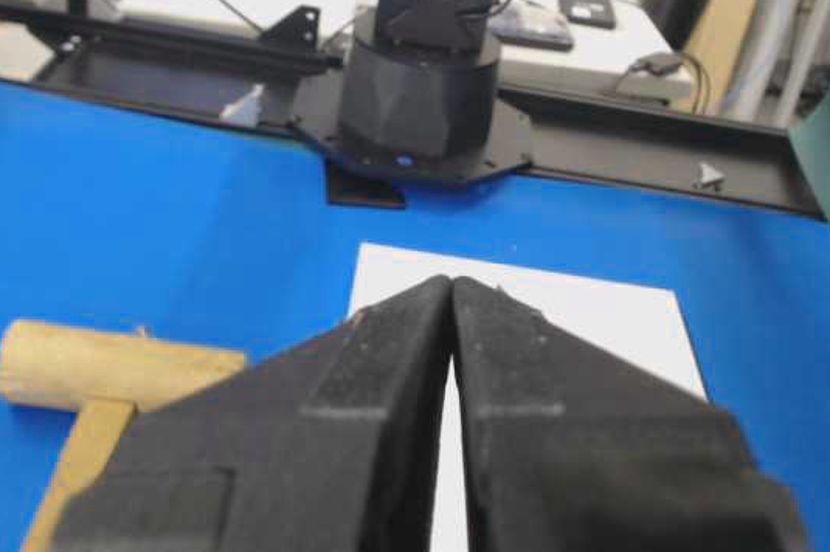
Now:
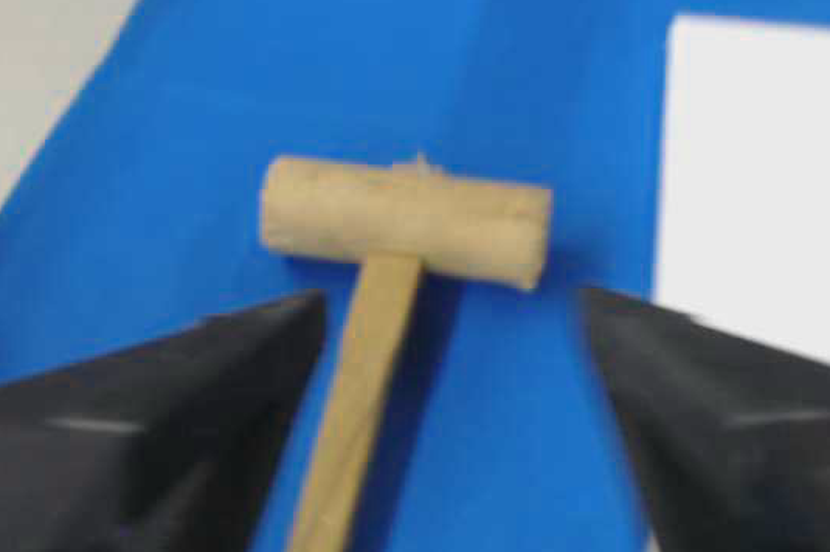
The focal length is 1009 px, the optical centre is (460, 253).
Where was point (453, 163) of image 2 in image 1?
[173, 342]
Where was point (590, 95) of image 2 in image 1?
[292, 296]
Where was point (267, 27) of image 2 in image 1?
[17, 229]
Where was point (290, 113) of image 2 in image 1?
[31, 298]
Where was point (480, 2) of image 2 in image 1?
[208, 223]
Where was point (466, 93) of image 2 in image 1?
[189, 290]
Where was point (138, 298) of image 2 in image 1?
out of view
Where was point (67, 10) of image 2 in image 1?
out of view
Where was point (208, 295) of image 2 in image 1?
out of view
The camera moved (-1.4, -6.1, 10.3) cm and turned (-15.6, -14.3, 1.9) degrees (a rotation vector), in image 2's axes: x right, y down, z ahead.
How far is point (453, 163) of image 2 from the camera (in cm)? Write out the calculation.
In image 1: (173, 342)
Lens distortion: small
Corrected for the turn = (173, 342) rotated by (15.6, 14.3, -1.9) degrees = (430, 71)
Shift in y = 71 - 163 = -92 px
Pixels from centre = 71 - 253 = -182 px
Depth = (focal length × move down - pixels from centre × move ahead) / shift = (1009 × (-6.1) - (-182) × 10.3) / (-92) = (-6154.9 - (-1874.6)) / (-92) = -4280.3 / (-92) = 46.5 cm
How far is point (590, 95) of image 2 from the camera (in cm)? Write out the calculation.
In image 1: (292, 296)
Lens distortion: small
Corrected for the turn = (292, 296) rotated by (15.6, 14.3, -1.9) degrees = (543, 18)
Shift in y = 18 - 95 = -77 px
Pixels from centre = 18 - 253 = -235 px
Depth = (focal length × move down - pixels from centre × move ahead) / shift = (1009 × (-6.1) - (-235) × 10.3) / (-77) = (-6154.9 - (-2420.5)) / (-77) = -3734.4 / (-77) = 48.5 cm
